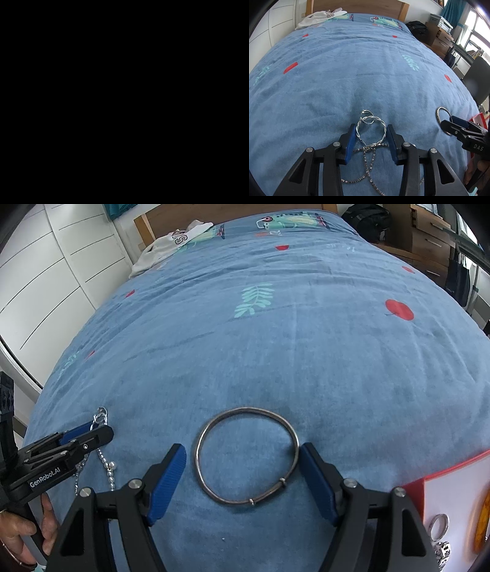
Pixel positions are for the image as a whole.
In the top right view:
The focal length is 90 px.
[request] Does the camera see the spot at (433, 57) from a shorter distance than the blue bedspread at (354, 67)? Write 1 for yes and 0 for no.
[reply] 0
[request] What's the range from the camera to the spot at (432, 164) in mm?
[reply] 47
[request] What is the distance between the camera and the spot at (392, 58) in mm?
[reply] 241
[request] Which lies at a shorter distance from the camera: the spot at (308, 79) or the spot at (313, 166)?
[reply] spot at (313, 166)
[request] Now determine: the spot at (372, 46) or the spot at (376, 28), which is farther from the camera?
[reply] spot at (376, 28)
